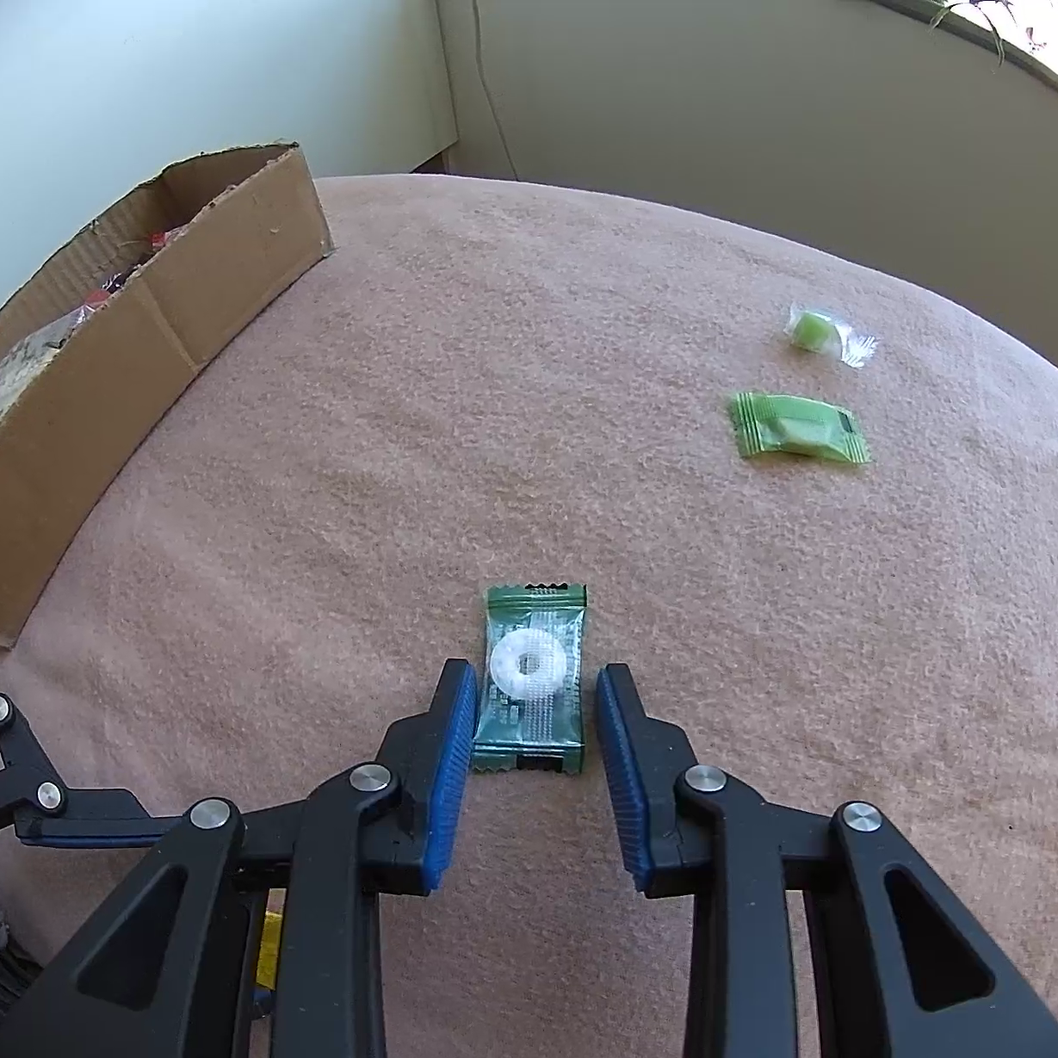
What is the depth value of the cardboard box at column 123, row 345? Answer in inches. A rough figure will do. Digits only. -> 6
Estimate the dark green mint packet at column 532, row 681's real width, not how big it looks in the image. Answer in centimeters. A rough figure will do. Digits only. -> 2
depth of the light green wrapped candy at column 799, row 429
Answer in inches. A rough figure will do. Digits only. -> 6
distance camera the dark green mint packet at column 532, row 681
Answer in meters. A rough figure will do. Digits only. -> 0.12
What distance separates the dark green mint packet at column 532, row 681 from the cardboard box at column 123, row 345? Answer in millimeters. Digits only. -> 187
